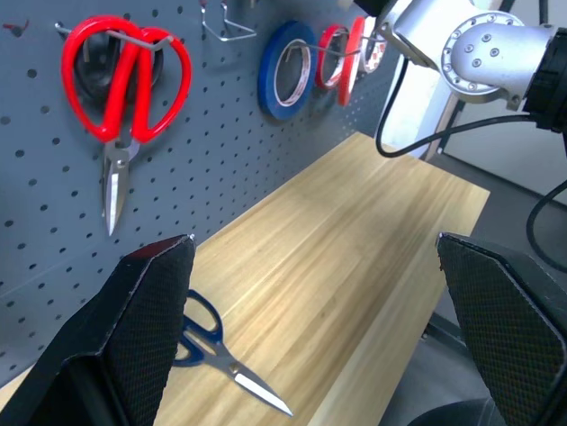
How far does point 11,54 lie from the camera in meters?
0.203

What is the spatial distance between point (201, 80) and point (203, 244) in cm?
21.6

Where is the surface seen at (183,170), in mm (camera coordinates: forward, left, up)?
(372, 106, 44)

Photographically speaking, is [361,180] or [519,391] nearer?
[519,391]

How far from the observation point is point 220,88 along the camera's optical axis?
35.4 cm

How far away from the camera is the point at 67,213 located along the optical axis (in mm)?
285

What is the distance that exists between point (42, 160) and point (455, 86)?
1.009 ft

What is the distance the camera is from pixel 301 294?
0.425 m

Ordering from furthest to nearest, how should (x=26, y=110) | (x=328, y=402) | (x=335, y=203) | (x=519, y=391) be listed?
(x=335, y=203)
(x=328, y=402)
(x=26, y=110)
(x=519, y=391)

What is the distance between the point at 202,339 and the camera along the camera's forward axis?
14.42 inches

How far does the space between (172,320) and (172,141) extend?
11.15 inches

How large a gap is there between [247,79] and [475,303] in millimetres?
351

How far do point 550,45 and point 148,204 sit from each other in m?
0.355

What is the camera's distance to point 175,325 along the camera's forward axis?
0.281 feet

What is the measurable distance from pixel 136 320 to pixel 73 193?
0.862ft

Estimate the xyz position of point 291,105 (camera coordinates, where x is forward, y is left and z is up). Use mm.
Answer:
(452, -9, 137)

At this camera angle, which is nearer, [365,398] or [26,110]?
[26,110]

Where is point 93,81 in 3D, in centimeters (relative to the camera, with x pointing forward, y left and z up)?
(23.5, 12.8, 8.8)

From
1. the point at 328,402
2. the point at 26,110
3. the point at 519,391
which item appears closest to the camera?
the point at 519,391

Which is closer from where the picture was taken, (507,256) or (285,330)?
(507,256)

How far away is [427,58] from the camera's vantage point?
27.5 centimetres

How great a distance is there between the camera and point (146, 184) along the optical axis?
1.111 feet

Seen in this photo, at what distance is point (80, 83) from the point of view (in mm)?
231
